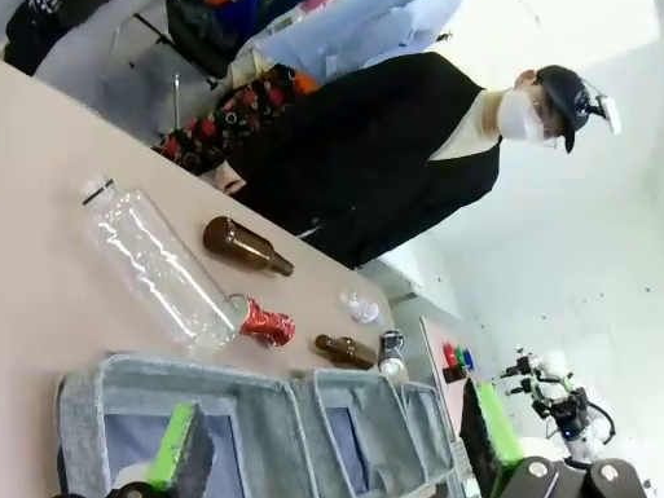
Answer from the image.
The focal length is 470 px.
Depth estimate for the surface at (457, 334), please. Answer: 2578mm.
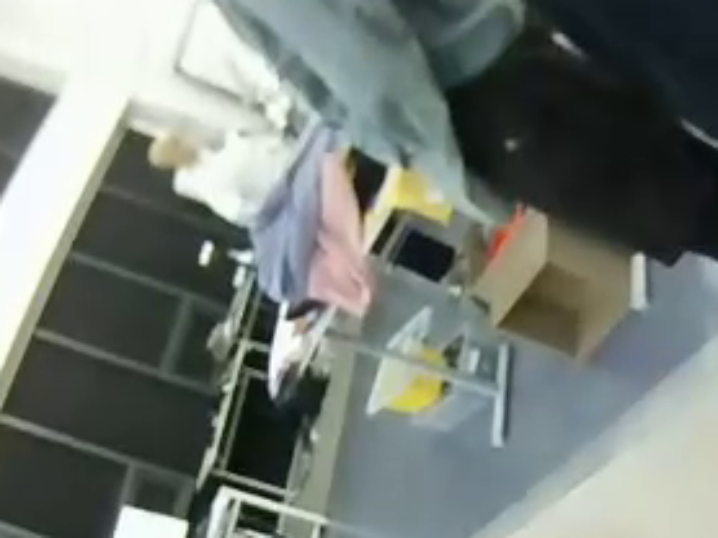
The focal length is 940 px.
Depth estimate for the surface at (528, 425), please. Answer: 3321mm.
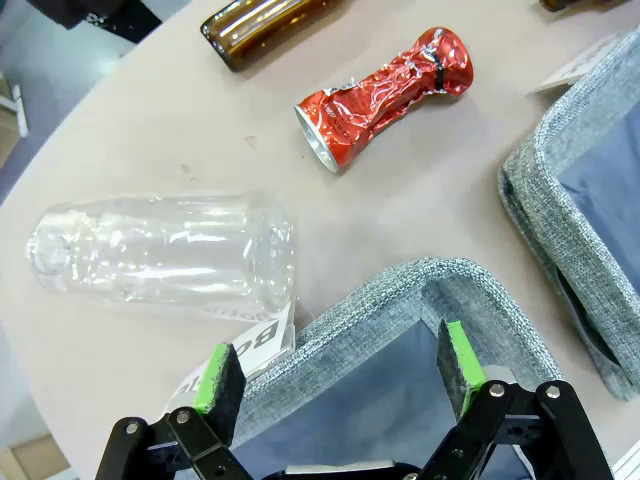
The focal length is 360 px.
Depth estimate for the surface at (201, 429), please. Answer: 87mm.
